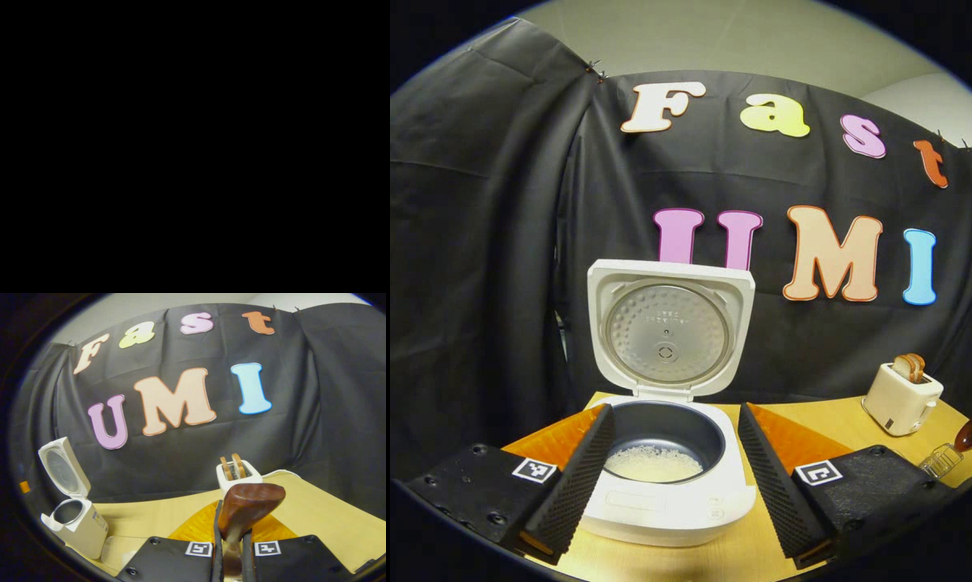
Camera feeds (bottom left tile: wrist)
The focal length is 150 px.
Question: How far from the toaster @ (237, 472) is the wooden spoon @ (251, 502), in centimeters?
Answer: 39.6 cm.

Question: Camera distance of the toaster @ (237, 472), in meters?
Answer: 0.428 m.

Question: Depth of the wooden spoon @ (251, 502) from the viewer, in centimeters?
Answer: 5.9 cm.

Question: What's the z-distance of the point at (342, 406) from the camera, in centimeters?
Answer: 43.7 cm.

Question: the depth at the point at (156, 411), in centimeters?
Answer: 68.0 cm.

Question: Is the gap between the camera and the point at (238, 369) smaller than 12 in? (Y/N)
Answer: N.

